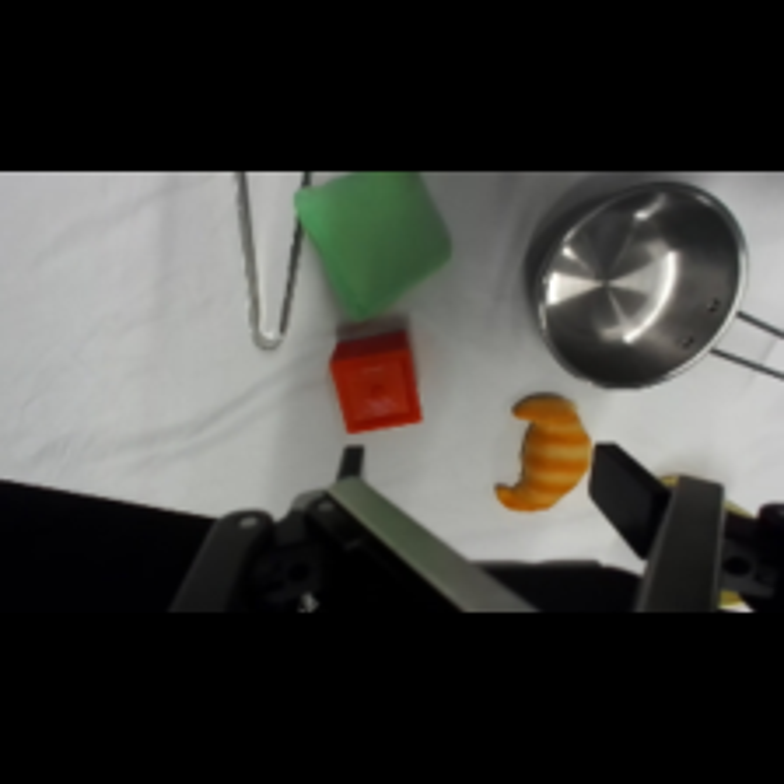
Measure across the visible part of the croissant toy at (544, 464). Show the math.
True span ≈ 9.9 cm
Endpoints: (535, 507), (559, 398)
Span in pixels = sqrt((559 - 535)^2 + (507 - 398)^2) = 112 px
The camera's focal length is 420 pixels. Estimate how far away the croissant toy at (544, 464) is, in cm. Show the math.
Depth = focal length * true span / span in pixels = 420 * 9.9 / 112 = 37.1 cm
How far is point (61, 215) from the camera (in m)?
0.297
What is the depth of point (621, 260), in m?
0.312
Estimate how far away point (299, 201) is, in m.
0.241
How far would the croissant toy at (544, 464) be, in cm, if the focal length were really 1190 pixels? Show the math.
Depth = focal length * true span / span in pixels = 1190 * 9.9 / 112 = 105.2 cm
